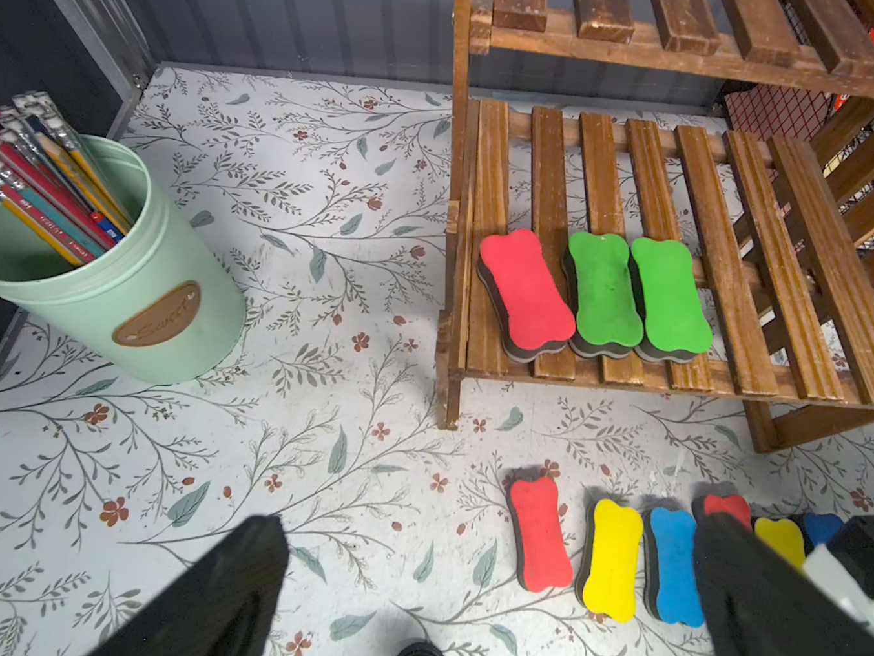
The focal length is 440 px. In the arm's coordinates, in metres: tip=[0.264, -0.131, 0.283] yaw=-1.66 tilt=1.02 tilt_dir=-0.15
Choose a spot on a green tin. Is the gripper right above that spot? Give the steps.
Green tin: pixel (84, 304)
Where the gripper would land: (445, 560)
Error right in the picture ≈ -0.221 m
Error up in the picture ≈ 0.119 m
Picture right, in the arm's axes = (cos(yaw), sin(yaw)) = (cos(-1.66), sin(-1.66)) = (-0.089, -0.996)
Picture up, in the arm's axes = (-sin(yaw), cos(yaw)) = (0.996, -0.089)
Move = error right × picture right + error up × picture up = -0.221 × (-0.089, -0.996) + 0.119 × (0.996, -0.089) = (0.138, 0.210) m
New position = tip + move = (0.264, -0.131) + (0.138, 0.210) = (0.402, 0.079) m
Distance to move = √(0.138² + 0.210²) = 0.251 m
Lined up (within 0.02 m)? 0.251 ≥ 0.02, so no
